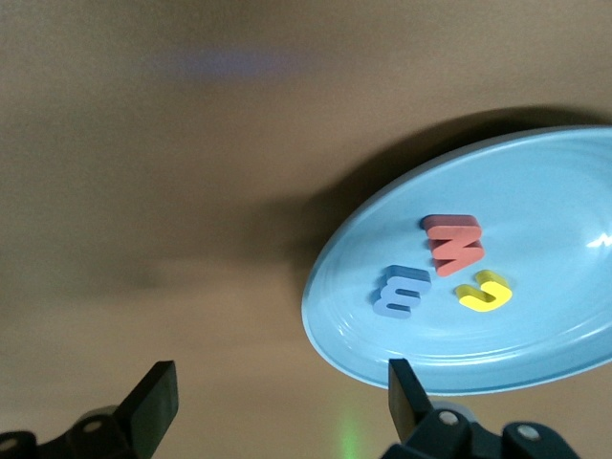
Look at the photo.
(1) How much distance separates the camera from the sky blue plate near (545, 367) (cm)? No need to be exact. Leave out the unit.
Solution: 23
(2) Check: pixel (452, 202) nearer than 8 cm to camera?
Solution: No.
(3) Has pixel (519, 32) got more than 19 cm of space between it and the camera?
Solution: No.
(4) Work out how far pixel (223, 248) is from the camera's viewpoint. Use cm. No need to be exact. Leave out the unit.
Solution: 19
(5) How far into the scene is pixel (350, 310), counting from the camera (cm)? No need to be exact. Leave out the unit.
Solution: 22
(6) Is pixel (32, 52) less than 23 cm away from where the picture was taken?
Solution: Yes.
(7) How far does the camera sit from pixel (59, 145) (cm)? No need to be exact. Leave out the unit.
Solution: 15
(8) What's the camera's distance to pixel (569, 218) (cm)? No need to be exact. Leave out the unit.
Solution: 17
